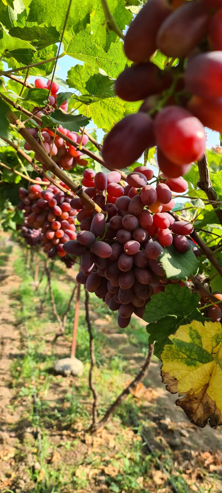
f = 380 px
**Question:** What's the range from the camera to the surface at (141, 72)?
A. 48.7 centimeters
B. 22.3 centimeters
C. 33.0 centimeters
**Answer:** B

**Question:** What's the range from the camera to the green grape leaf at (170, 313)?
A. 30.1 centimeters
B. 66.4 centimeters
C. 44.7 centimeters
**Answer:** C

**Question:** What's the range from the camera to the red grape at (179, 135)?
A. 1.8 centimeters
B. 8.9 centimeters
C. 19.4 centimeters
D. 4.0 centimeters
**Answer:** C

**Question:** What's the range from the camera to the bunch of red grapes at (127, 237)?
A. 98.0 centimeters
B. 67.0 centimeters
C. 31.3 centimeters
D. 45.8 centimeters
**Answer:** D

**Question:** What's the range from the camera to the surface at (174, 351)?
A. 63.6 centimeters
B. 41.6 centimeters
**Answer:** B

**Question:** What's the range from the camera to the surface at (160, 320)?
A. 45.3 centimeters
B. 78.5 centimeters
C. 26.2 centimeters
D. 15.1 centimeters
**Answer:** A

